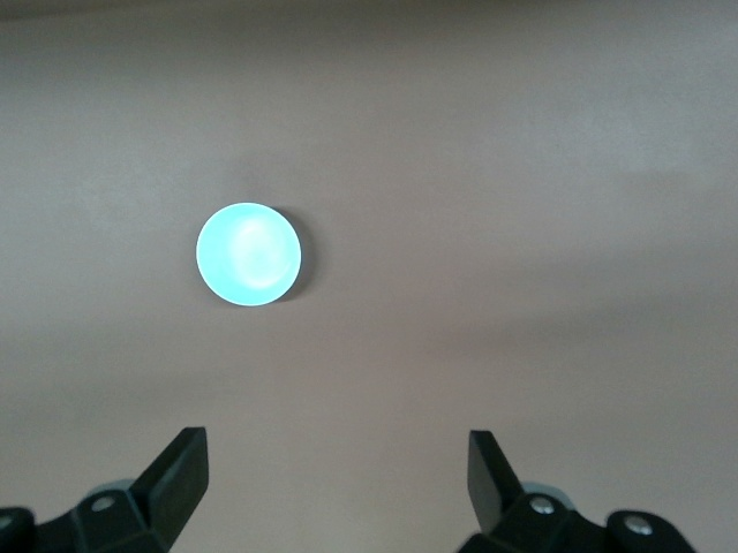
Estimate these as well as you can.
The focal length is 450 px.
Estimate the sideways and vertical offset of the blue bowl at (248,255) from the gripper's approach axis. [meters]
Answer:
left 0.138 meters / up 0.043 meters
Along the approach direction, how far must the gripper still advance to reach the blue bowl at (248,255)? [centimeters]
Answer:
approx. 39.6 centimeters
